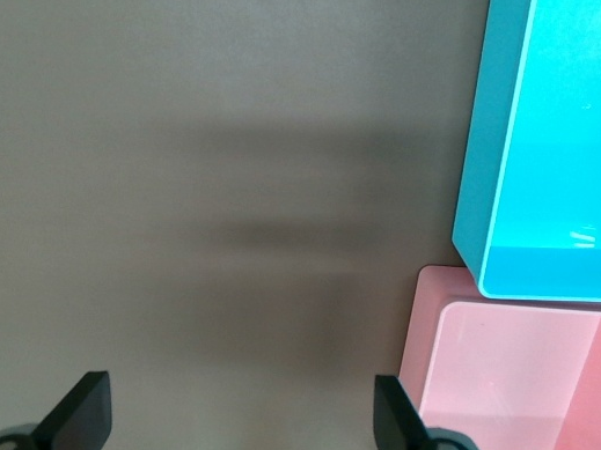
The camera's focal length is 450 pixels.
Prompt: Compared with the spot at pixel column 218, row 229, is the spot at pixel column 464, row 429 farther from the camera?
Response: Yes.

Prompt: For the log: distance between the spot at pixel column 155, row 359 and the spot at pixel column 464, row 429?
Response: 405 millimetres.

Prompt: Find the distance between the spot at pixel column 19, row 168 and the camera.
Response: 455 millimetres.

